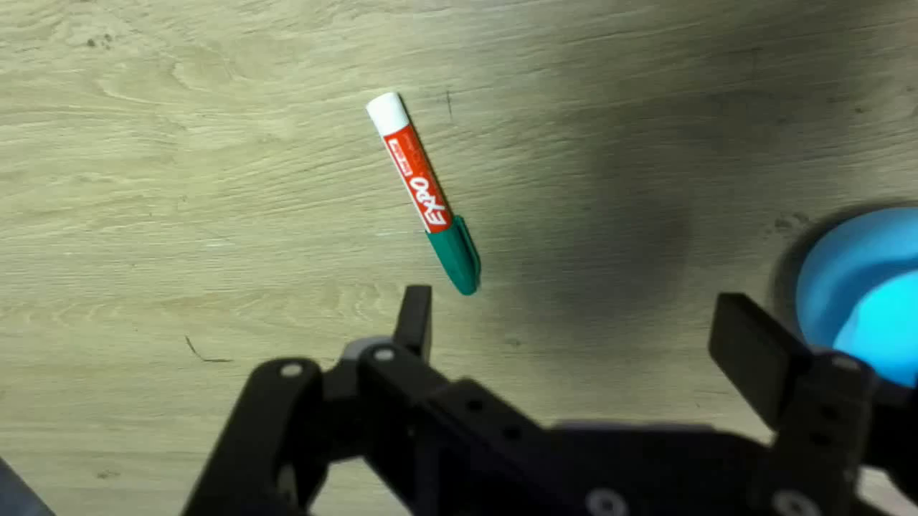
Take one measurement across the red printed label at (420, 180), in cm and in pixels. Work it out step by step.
Physical size ~ 6.5 cm
Edge pixels: (397, 132), (444, 230)
Apparent size = sqrt((444 - 397)**2 + (230 - 132)**2) = 109 px
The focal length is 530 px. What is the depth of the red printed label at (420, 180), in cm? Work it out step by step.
Distance from the camera = focal length * physical size / apparent size = 530 * 6.5 / 109 = 31.6 cm
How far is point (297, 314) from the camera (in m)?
0.38
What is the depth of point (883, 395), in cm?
11.1
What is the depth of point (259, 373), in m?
0.11
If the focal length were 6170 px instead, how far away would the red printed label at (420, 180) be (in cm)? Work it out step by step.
Distance from the camera = focal length * physical size / apparent size = 6170 * 6.5 / 109 = 367.9 cm
